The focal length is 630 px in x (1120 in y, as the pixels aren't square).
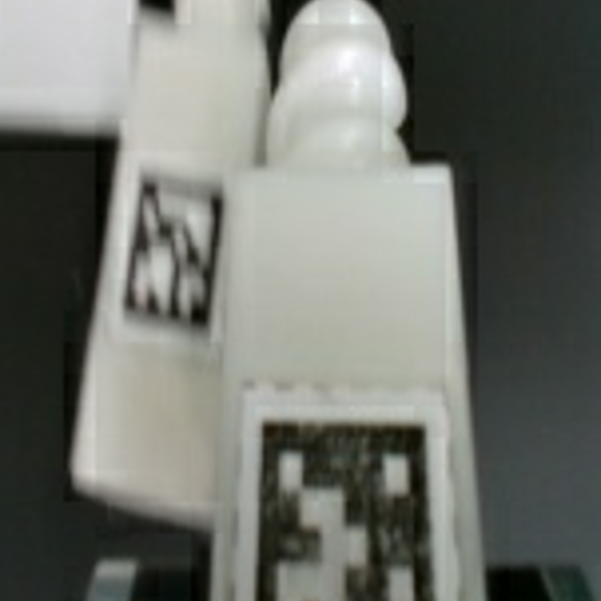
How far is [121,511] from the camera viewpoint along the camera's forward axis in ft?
0.516

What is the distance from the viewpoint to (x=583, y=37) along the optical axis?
0.174 meters

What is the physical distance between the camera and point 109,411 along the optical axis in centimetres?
13.0

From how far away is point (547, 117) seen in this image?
170mm

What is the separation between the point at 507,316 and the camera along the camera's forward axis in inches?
6.39

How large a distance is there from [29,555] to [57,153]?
0.061 m

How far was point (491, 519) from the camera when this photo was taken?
154mm

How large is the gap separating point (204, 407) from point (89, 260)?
0.056 m

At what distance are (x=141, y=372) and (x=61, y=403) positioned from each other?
0.138 feet

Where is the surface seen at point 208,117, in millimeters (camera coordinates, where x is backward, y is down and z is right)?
(-141, -23, -21)

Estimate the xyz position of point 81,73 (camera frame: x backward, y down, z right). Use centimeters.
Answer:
(-17.7, -3.6, -6.2)

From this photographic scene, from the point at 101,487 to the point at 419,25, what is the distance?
0.110 metres

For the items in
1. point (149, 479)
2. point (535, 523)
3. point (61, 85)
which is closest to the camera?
point (149, 479)

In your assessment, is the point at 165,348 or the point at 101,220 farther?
the point at 101,220

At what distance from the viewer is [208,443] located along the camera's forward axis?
0.128 metres

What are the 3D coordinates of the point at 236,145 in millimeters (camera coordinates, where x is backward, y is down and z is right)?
(-139, -19, -14)

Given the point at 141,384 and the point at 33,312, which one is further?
the point at 33,312

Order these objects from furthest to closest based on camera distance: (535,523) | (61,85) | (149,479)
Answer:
(61,85), (535,523), (149,479)

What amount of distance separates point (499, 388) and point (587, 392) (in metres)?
0.021

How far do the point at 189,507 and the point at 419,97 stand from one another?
9.1cm

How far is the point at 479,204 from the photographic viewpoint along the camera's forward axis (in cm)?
16.7

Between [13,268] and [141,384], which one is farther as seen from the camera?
[13,268]

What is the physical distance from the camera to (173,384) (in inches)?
5.15
